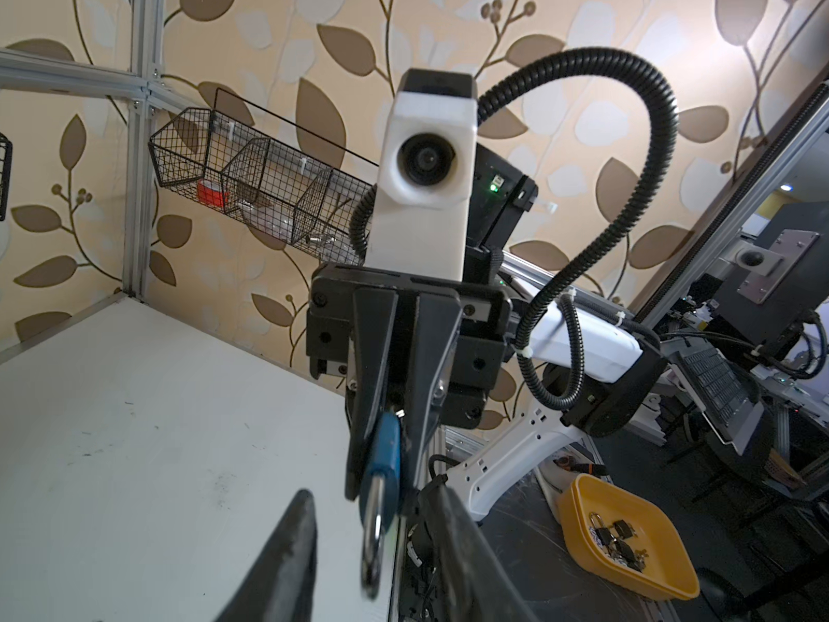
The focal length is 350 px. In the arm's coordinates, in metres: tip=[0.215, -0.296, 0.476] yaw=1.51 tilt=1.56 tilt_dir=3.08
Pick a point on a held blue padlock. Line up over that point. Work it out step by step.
Held blue padlock: at (385, 447)
Spot straight below the gripper: (374, 511)
Offset right in the picture ~ 0.001 m
Offset up in the picture ~ 0.014 m
Picture right, in the arm's axes = (cos(yaw), sin(yaw)) = (cos(1.51), sin(1.51)) = (0.061, 0.998)
Picture up, in the arm's axes = (-sin(yaw), cos(yaw)) = (-0.998, 0.061)
Move = offset right * picture right + offset up * picture up = 0.001 * (0.061, 0.998) + 0.014 * (-0.998, 0.061) = (-0.014, 0.002) m
Goal = tip + move = (0.215, -0.296) + (-0.014, 0.002) = (0.201, -0.294) m
Length of the move = sqrt((-0.014)**2 + 0.002**2) = 0.014 m
Lined up before moving (within 0.02 m)? 0.014 < 0.02, so yes
